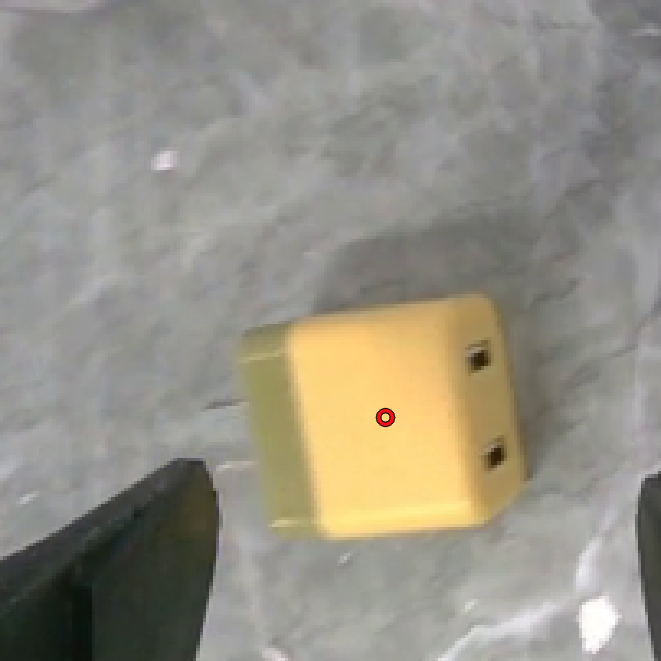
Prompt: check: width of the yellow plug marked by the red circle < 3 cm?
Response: no

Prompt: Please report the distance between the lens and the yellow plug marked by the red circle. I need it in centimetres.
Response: about 18.1 cm

